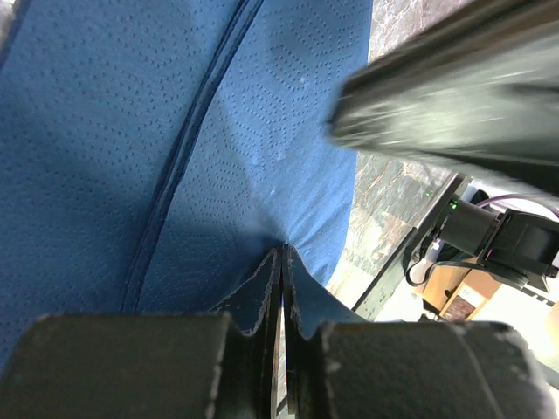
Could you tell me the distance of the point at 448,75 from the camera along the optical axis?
6.6 cm

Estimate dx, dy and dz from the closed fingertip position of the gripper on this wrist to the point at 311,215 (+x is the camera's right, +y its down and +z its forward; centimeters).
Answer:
(1.4, -1.7, 0.6)

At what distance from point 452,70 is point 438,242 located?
482 millimetres

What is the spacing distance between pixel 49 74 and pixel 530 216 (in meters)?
0.481

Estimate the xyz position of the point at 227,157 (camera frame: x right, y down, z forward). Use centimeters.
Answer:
(-1.7, -1.6, 10.3)

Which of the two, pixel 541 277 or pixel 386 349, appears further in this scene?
pixel 541 277

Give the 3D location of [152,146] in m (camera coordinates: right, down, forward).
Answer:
(-0.032, -0.016, 0.083)

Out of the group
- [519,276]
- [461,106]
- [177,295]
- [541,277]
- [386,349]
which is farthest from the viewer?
[519,276]

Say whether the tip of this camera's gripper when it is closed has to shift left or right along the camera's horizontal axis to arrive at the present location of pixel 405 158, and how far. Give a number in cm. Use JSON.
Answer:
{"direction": "right", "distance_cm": 3.2}

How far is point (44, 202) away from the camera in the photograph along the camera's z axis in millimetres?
70

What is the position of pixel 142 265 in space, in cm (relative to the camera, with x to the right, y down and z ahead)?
(-4.1, 1.6, 9.8)

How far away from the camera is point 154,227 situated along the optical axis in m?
0.094

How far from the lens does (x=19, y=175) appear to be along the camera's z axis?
0.212 ft

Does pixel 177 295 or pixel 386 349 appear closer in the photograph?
pixel 386 349

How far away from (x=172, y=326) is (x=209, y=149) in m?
0.069

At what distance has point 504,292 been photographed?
2.315 ft

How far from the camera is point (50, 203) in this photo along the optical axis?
2.81 inches

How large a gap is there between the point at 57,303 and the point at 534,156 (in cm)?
12.6

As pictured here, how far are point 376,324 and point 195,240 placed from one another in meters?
0.084

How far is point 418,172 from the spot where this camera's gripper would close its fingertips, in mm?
200

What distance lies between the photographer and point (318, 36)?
0.107 metres

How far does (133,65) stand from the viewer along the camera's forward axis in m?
0.071

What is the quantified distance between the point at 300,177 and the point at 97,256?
0.078 m

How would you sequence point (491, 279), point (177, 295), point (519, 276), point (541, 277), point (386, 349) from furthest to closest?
point (491, 279), point (519, 276), point (541, 277), point (177, 295), point (386, 349)

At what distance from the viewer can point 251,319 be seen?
3.00 inches

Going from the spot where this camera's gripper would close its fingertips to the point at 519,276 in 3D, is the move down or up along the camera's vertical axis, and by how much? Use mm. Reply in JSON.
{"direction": "down", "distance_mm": 58}

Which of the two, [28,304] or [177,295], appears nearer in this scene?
[28,304]
